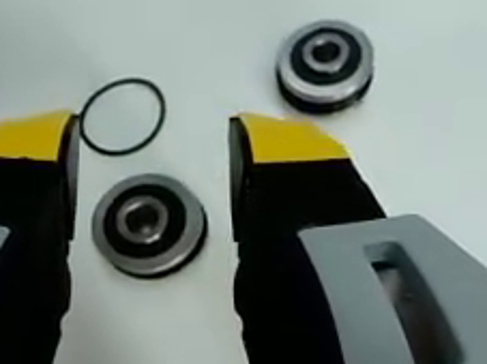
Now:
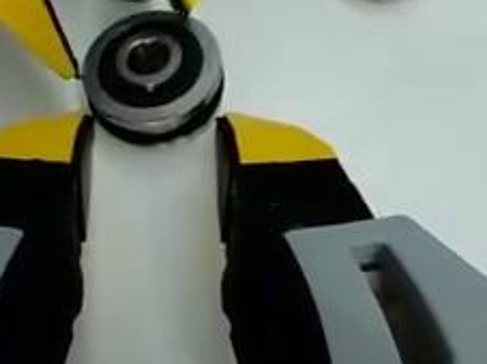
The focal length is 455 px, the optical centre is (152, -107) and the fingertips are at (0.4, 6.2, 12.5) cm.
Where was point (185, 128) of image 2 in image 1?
[179, 265]
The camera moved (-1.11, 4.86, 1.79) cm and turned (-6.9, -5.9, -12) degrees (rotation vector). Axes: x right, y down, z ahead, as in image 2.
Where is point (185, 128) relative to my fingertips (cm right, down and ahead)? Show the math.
Same point in image 1: (179, 265)
Lens distortion: too large to triangulate
Depth by eye ≈ 11.6 cm
Right of the camera ≈ 0.9 cm
Down from the camera ≈ 6.6 cm
From the fingertips = (right, down, depth) - fingertips = (0.9, 6.6, 11.6) - (0.4, 6.2, 12.5) = (0.5, 0.4, -0.9) cm
Between the fingers? yes
